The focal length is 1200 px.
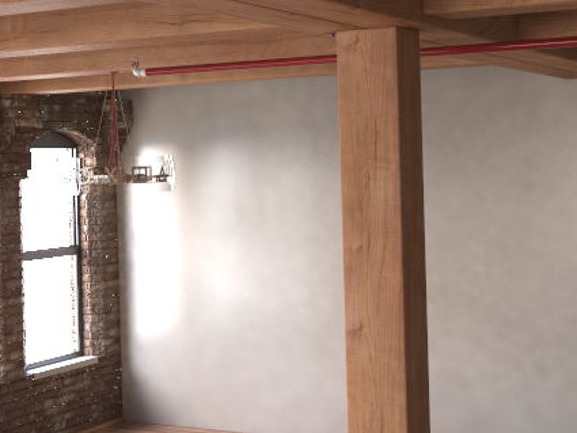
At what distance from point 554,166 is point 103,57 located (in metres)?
3.93

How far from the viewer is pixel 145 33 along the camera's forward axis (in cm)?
590

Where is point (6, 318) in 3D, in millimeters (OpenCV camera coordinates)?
(-2411, 869, 10214)

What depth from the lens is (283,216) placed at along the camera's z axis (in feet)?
35.7

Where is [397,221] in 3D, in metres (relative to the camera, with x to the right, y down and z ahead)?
(0.48, 0.02, 5.37)

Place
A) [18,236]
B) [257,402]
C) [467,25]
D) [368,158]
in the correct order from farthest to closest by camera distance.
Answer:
[257,402]
[18,236]
[467,25]
[368,158]

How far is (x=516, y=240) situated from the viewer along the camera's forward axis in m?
9.93

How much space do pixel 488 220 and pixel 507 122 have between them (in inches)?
32.3

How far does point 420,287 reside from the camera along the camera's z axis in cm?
555

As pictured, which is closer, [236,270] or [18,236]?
[18,236]

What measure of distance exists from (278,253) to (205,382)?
146 centimetres

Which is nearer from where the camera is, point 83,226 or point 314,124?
point 314,124

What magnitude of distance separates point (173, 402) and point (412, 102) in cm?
666

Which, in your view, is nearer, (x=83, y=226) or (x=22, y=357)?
(x=22, y=357)

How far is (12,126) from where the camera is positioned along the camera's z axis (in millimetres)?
10026

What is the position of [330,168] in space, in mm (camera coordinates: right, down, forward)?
(369, -421, 10633)

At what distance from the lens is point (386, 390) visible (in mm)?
5432

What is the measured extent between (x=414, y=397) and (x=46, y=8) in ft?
7.77

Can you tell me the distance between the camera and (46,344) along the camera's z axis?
10991mm

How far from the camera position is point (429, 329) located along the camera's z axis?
10310 millimetres

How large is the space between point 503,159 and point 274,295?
96.1 inches

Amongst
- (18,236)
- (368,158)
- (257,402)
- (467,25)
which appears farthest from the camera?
(257,402)

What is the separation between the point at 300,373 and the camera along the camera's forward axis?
35.7 ft
